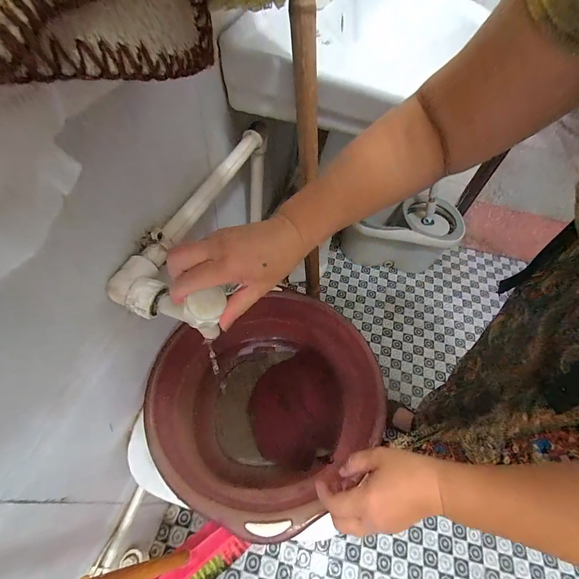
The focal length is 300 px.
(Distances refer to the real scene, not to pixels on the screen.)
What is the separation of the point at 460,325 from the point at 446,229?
1.200ft

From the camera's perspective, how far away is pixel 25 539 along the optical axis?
29.0cm

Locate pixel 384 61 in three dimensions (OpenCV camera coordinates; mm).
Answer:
(244, -585, 790)

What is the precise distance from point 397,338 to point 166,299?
0.935 m

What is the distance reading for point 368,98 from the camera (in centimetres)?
44.6

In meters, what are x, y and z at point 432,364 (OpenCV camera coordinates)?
(0.493, 0.258, 1.023)

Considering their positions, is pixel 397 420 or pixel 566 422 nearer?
pixel 566 422

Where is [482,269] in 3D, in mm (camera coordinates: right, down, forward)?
(848, -85, 1314)

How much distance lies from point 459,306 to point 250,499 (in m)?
1.102

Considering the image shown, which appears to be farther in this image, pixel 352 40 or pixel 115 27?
pixel 352 40

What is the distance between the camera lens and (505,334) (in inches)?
20.42

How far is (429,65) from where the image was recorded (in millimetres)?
810

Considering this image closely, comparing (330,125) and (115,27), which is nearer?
(115,27)

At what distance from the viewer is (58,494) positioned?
325 millimetres

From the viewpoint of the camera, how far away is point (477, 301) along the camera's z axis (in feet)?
3.959

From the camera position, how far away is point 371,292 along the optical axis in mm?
1185

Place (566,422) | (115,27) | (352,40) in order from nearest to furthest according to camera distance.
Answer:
(115,27) < (566,422) < (352,40)

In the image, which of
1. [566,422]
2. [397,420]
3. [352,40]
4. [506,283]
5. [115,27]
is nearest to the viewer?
[115,27]

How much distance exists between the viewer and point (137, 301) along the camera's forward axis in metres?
0.300

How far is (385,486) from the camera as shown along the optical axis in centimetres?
27.8

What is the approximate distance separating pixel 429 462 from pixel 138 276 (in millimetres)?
342

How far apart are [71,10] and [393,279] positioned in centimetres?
124.9

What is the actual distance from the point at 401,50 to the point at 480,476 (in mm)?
950
